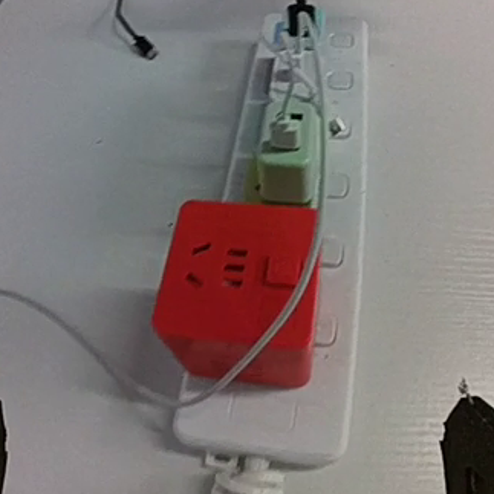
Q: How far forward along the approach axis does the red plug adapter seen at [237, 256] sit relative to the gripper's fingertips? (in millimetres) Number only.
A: 104
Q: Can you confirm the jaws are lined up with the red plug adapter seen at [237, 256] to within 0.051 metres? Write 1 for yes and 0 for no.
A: 1
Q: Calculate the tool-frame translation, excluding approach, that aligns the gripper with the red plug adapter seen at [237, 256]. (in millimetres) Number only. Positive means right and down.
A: (5, 27)
